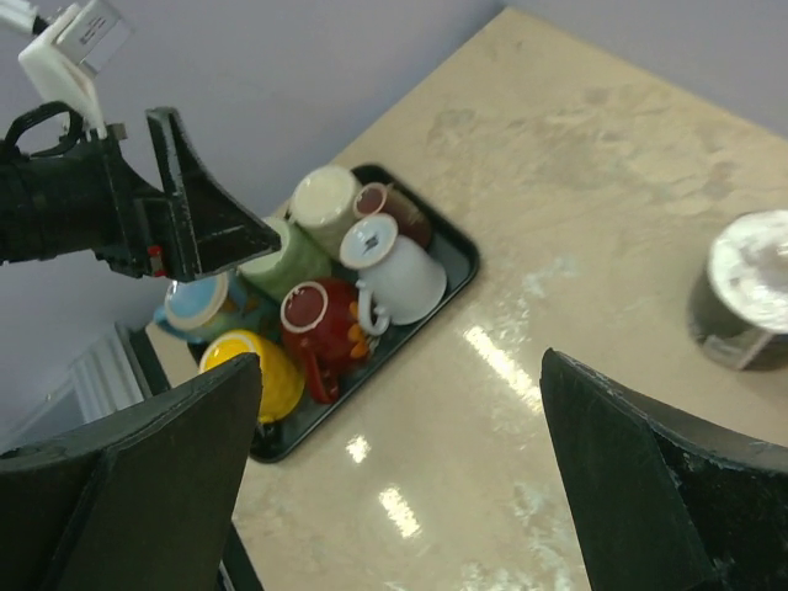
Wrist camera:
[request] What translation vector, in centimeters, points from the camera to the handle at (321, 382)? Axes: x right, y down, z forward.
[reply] (-8.5, 8.3, 50.5)
